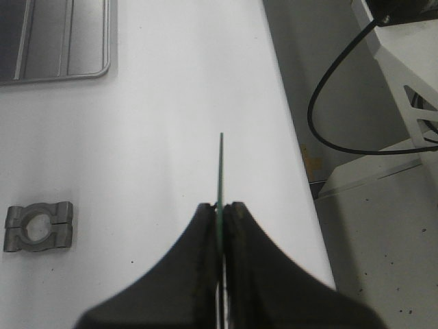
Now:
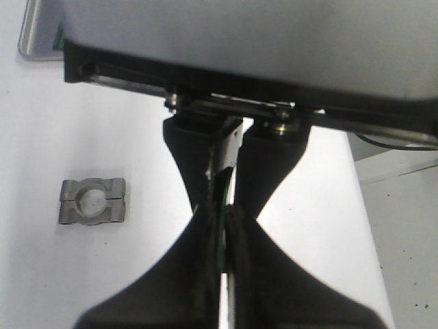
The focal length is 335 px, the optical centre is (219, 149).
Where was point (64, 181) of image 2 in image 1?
[9, 208]
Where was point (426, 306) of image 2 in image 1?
[410, 311]
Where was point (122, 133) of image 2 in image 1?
[72, 155]
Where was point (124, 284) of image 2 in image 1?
[71, 311]
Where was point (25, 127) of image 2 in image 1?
out of view
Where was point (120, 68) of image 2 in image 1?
moved
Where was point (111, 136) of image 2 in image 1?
[60, 159]
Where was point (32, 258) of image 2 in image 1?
out of view
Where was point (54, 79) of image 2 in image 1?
[4, 104]
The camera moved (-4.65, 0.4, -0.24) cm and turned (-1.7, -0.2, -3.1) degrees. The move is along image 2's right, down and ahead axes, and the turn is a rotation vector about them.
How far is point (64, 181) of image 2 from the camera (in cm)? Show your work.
Same point in image 1: (9, 208)
Lens distortion: small
With the camera's turn undone = (9, 208) rotated by (1.7, 0.2, 3.1) degrees = (9, 186)
Disparity in x = 9 - 64 = -55 px
Pixels from centre = 9 - 219 = -210 px
Depth = (focal length * move right - pixels from centre * move ahead) / disparity = (335 * (-4.65) - (-210) * (-0.24)) / (-55) = (-1557.75 - 50.4) / (-55) = -1608.15 / (-55) = 29.2 cm
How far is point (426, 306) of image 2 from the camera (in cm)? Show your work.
Same point in image 1: (410, 311)
Lens distortion: small
With the camera's turn undone = (410, 311) rotated by (1.7, 0.2, 3.1) degrees = (400, 309)
Disparity in x = 400 - 426 = -26 px
Pixels from centre = 400 - 219 = 181 px
Depth = (focal length * move right - pixels from centre * move ahead) / disparity = (335 * (-4.65) - 181 * (-0.24)) / (-26) = (-1557.75 - (-43.44)) / (-26) = -1514.31 / (-26) = 58.2 cm
